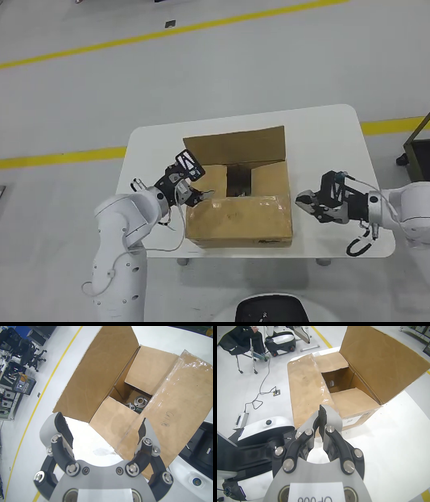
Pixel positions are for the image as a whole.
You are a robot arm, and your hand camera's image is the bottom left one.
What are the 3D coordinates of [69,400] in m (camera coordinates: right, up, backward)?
(-0.097, 0.038, -0.224)

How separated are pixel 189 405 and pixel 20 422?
3.218m

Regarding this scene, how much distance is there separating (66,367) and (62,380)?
29.8 cm

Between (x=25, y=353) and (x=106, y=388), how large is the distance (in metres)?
3.140

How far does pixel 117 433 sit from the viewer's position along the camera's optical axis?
22.9cm

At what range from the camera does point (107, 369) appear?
0.231 meters

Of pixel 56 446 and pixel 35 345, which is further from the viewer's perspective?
pixel 35 345

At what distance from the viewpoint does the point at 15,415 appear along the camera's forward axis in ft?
7.736

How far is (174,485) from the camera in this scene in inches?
25.87

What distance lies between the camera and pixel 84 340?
156.5cm

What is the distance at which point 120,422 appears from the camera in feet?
0.757

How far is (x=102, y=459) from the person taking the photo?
40.3cm

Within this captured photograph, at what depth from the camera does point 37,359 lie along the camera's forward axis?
2.103 metres

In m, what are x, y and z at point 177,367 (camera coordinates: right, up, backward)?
(0.188, 0.119, -0.185)

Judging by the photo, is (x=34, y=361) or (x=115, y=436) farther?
(x=34, y=361)

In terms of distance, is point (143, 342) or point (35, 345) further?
point (35, 345)

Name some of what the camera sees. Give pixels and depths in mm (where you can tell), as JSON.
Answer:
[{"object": "metal flange", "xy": [139, 401], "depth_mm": 352}, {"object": "adjustable wrench", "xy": [131, 406]}]

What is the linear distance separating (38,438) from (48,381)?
1329 mm
